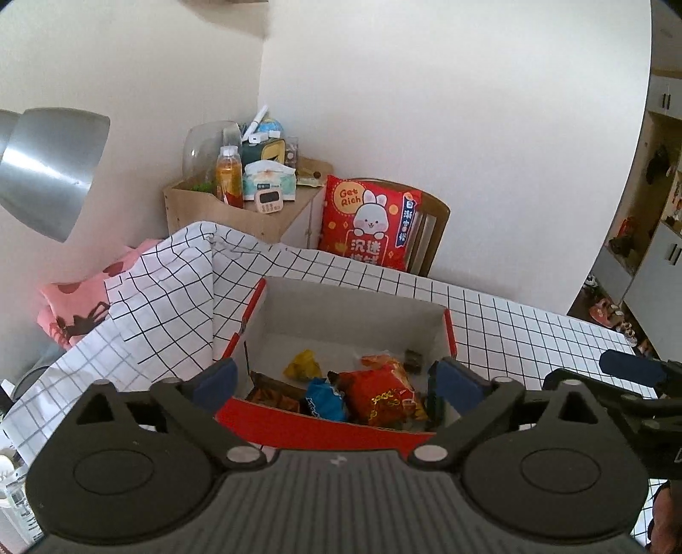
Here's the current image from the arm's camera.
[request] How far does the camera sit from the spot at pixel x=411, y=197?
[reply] 1127 mm.
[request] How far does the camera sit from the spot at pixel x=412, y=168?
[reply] 1139 mm.
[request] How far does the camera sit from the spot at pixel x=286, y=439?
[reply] 322 mm.
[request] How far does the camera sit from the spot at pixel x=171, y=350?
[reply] 438 mm.
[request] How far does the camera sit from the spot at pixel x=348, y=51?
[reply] 935 mm.
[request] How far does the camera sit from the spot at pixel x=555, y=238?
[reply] 1133 mm.
